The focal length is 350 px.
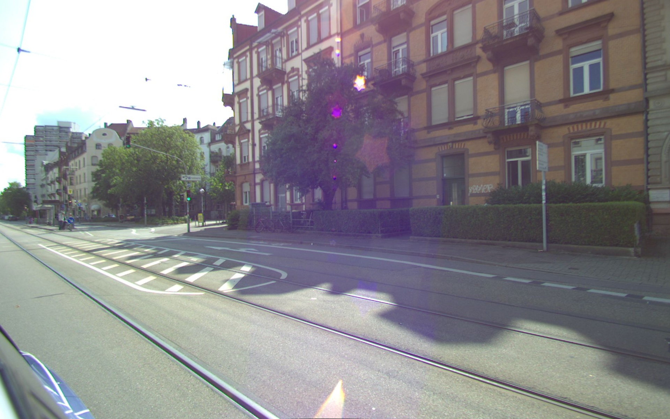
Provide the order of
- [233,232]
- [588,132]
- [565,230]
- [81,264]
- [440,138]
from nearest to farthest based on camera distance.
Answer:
[565,230] → [81,264] → [588,132] → [440,138] → [233,232]

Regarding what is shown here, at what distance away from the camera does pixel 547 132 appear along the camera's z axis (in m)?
14.8

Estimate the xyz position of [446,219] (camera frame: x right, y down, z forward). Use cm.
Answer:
(409, 37, 1226)

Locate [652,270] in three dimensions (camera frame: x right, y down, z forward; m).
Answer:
(6.74, 1.25, 7.27)

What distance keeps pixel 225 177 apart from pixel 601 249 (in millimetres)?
28673

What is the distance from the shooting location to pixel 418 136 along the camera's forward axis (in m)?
19.2

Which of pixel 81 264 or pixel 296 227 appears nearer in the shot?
pixel 81 264

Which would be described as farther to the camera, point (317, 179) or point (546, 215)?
point (317, 179)

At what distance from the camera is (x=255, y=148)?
30.4 m

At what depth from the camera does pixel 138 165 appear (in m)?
46.3

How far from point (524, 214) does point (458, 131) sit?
8.24 metres

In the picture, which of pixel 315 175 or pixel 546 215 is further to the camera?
pixel 315 175

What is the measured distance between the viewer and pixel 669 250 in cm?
925

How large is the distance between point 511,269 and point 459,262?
141 cm

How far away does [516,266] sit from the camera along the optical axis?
8.12m

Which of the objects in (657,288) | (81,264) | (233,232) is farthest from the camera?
(233,232)

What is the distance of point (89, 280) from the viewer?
798 centimetres

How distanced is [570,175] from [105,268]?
1697 cm

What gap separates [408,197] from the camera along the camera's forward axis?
19.5 metres

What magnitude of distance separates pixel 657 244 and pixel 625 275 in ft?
16.4

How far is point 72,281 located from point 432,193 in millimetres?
15803

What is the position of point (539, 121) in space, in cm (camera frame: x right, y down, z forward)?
(863, -346, 1432)

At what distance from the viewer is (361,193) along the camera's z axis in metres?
22.3
